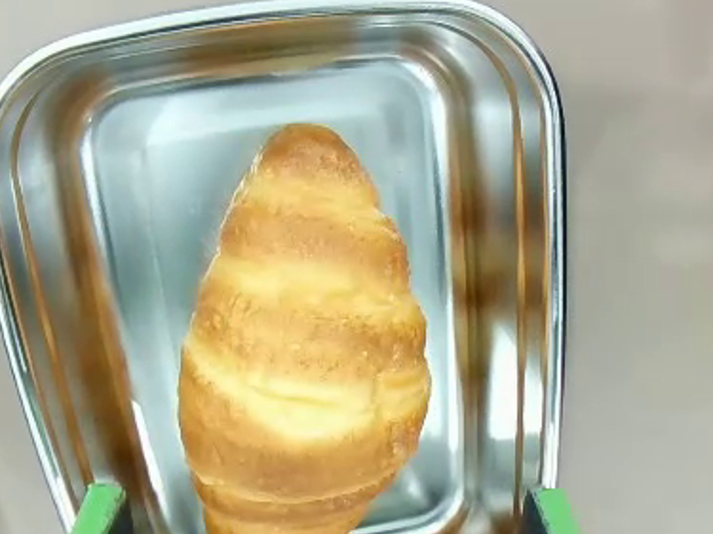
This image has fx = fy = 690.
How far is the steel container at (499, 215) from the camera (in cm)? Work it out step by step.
Actual size ≈ 12.7 cm
Opposite edges: (12, 371), (563, 313)
Apparent size = √((563 - 12)² + (371 - 313)²) = 554 px
Distance = focal length · actual size / apparent size = 690 · 12.7 / 554 = 15.8 cm
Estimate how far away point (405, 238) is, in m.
0.200
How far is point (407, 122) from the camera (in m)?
0.187
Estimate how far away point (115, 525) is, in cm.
11.8
